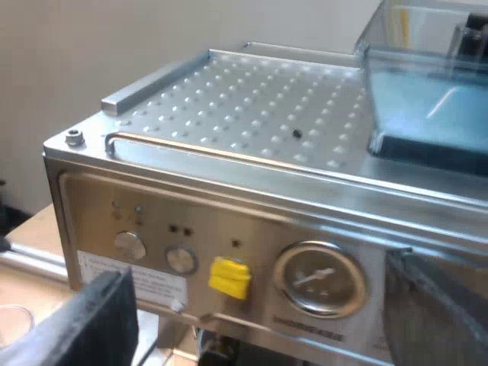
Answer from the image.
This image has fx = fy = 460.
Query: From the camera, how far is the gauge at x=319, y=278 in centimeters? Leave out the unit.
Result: 22.5
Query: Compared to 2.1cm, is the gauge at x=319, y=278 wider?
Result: yes
